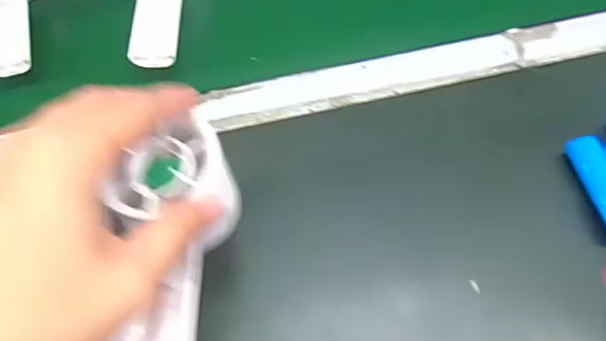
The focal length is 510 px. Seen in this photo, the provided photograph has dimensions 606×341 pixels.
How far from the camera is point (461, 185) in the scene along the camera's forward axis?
1.738 feet

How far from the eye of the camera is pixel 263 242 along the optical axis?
0.524m

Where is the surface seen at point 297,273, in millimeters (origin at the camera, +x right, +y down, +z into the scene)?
(-7, 107, 531)

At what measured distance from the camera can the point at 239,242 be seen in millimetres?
516

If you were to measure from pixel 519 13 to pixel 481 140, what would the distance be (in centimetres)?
49.6

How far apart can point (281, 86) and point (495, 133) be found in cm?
24.4

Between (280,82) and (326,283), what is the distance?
240 mm

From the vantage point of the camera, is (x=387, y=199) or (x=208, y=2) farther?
(x=208, y=2)

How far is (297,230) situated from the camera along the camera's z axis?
537 millimetres

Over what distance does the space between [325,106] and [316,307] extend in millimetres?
243

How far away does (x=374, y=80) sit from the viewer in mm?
388

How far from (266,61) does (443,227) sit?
24.04 inches

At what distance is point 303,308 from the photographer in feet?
1.729

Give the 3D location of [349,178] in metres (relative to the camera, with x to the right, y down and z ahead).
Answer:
(0.048, 0.009, 0.543)

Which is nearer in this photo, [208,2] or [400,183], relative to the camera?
[400,183]

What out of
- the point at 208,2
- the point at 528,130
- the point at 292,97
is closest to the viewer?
the point at 292,97

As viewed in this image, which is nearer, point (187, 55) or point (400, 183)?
point (400, 183)

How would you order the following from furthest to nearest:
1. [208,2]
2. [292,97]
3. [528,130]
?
[208,2] → [528,130] → [292,97]

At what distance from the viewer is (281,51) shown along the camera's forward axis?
1.029 m

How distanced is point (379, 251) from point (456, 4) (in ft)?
2.000

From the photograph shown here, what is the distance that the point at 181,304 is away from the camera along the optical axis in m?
0.218

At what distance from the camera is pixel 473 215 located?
526 millimetres

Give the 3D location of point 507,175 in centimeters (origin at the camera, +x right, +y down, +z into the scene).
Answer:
(19.6, 0.5, 51.3)
